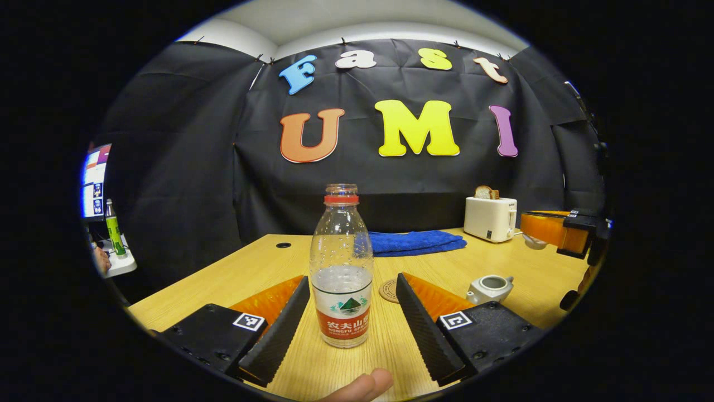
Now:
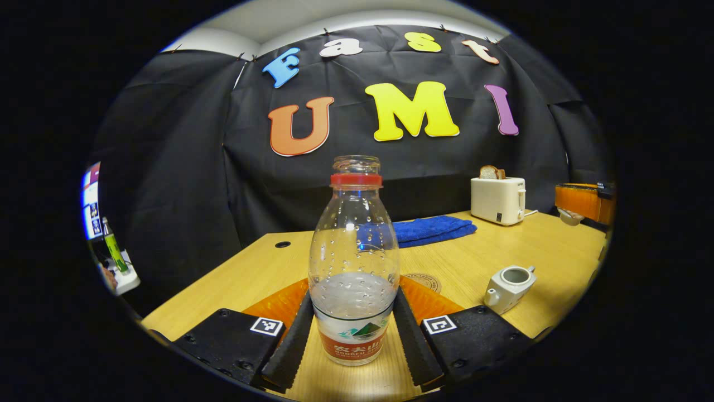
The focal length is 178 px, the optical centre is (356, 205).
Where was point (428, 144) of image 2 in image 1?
[429, 162]
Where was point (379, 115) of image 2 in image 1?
[385, 131]
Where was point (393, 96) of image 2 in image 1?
[400, 113]
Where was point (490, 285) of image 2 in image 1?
[470, 289]
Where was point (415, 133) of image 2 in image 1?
[417, 150]
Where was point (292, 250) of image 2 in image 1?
[292, 251]
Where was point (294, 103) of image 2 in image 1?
[306, 111]
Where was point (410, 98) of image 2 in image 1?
[416, 116]
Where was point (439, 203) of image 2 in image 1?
[436, 218]
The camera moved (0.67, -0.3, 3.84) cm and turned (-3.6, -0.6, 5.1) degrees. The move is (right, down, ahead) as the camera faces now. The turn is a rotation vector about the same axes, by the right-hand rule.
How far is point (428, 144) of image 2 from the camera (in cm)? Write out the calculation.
In image 1: (429, 162)
Lens distortion: too large to triangulate
Depth ≈ 57.2 cm
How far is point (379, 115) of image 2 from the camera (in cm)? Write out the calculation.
In image 1: (385, 131)
Lens distortion: too large to triangulate
Depth ≈ 57.2 cm
